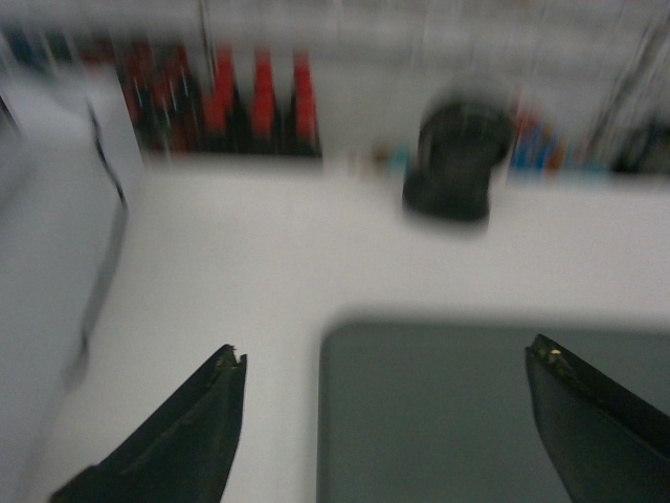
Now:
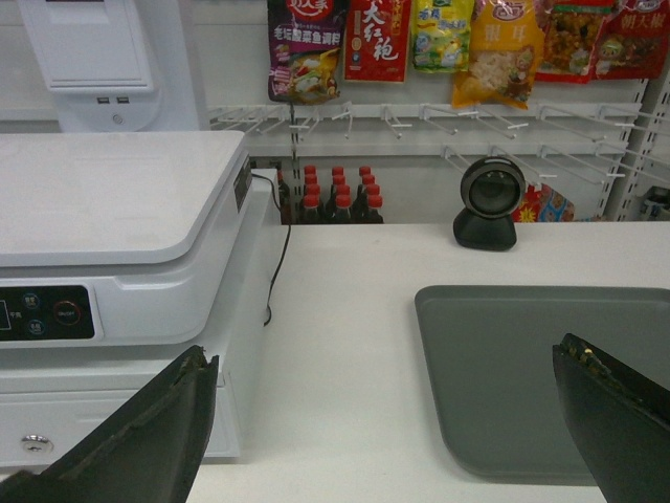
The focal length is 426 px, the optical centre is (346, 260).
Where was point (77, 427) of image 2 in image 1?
out of view
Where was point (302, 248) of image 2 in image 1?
[173, 214]
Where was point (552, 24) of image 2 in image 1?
out of view
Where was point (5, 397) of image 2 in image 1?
out of view
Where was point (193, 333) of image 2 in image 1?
out of view
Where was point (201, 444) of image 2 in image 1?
on the gripper
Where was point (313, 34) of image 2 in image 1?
out of view
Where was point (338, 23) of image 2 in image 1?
out of view
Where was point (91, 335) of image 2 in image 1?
out of view
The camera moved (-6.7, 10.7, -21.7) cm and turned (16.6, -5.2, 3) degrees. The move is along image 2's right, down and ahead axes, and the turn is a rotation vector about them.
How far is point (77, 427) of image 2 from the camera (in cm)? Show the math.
In image 1: out of view, so can't triangulate
Estimated depth ≈ 30.2 cm
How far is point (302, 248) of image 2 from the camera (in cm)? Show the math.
In image 1: (173, 214)
Lens distortion: small
Corrected for the turn = (173, 214) rotated by (-16.6, 5.2, -3) degrees = (216, 346)
Shift in y = 346 - 248 = 98 px
Pixels from centre = 346 - 260 = 86 px
Depth = (focal length × move down - pixels from centre × move ahead) / shift = (426 × 10.7 - 86 × (-21.7)) / 98 = (4558.2 - (-1866.2)) / 98 = 6424.4 / 98 = 65.6 cm
